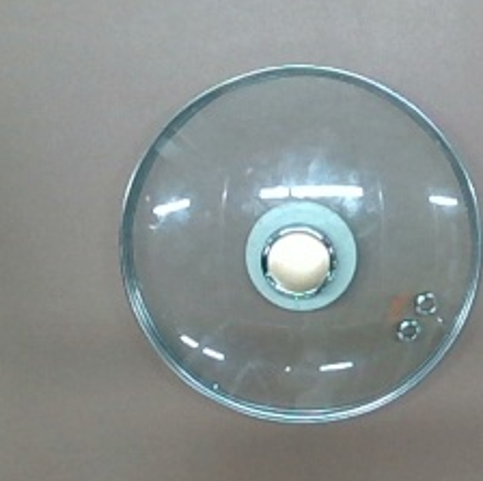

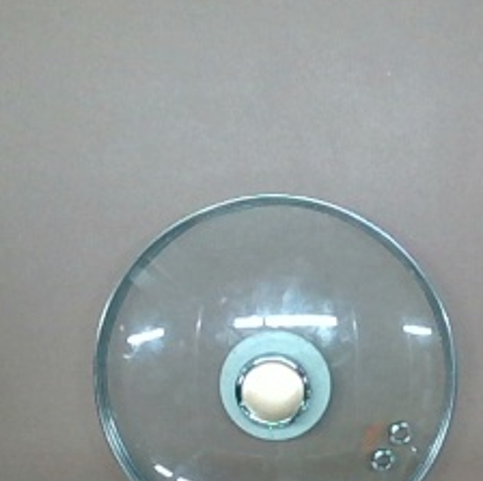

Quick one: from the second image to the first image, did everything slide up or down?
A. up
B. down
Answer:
A.
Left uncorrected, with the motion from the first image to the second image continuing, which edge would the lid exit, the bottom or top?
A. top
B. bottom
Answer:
B.
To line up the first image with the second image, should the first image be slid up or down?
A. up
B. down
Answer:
B.
